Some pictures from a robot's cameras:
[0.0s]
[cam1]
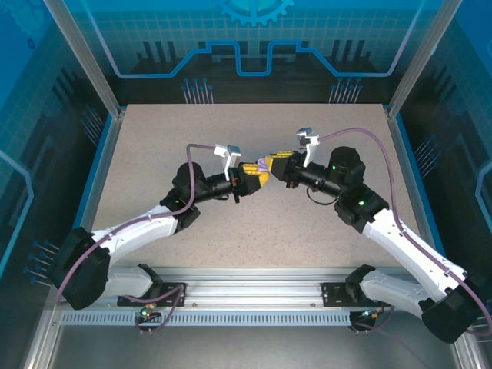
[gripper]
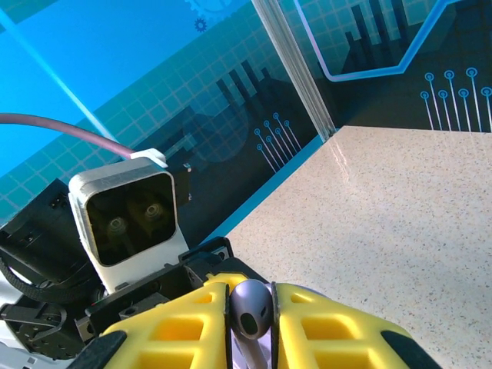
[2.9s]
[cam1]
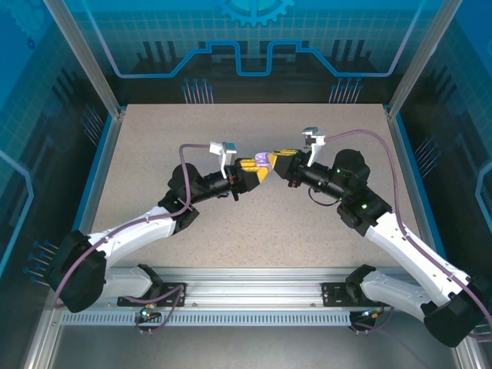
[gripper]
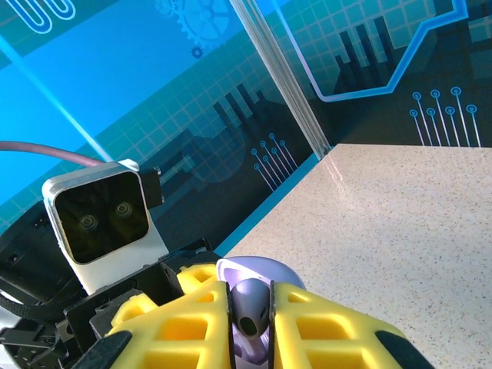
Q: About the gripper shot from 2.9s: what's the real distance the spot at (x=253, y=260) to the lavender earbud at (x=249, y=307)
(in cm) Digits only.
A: 3.3
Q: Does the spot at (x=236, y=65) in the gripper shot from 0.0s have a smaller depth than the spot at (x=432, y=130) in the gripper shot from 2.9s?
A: No.
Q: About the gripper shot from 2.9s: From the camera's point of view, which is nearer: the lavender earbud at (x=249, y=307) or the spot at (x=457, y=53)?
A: lavender earbud at (x=249, y=307)
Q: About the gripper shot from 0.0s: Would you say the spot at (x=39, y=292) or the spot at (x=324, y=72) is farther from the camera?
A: spot at (x=324, y=72)
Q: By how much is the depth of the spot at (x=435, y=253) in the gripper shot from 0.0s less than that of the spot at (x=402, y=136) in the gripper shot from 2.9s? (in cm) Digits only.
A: 26.7
